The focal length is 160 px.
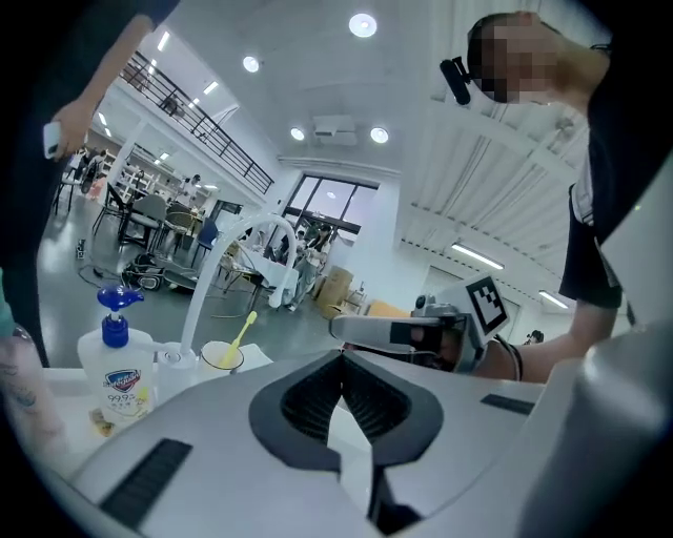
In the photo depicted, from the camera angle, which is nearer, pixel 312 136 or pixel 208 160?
pixel 208 160

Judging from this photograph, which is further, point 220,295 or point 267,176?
point 267,176

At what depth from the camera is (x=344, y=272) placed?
3702 millimetres

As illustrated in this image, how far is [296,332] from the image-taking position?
1855 mm

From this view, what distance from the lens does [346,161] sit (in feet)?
16.70

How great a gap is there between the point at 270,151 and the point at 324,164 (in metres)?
2.56

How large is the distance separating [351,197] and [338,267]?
3.28 meters

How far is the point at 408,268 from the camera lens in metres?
4.37

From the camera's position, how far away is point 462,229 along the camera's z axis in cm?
239.7

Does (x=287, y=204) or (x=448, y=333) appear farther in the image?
(x=287, y=204)

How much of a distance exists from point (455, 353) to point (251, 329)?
170.1 cm

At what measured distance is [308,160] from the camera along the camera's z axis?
5.54 metres

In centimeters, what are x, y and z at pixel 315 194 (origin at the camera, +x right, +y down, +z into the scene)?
(-89.7, -307.5, 597.5)

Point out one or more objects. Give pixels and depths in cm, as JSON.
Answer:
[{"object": "cup", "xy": [220, 357], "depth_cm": 21.7}]

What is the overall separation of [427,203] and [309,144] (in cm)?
538.6

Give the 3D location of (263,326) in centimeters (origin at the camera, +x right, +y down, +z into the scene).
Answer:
(-82.2, 60.7, 159.7)

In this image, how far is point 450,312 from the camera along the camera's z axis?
0.418 ft

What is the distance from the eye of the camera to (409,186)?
6.497 ft
